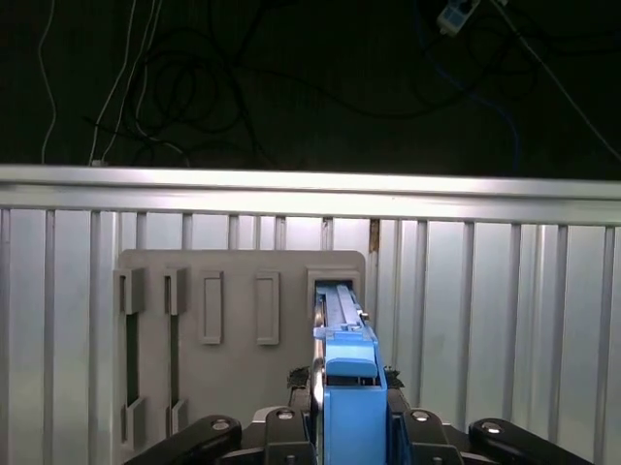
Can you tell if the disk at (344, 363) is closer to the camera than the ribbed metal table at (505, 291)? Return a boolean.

true

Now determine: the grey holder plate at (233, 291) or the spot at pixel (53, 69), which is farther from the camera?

the spot at pixel (53, 69)

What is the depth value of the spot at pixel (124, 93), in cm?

116 cm

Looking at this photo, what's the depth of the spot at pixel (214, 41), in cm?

114 cm

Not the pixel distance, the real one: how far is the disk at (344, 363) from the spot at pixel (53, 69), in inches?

56 in

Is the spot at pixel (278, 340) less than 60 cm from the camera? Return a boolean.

true

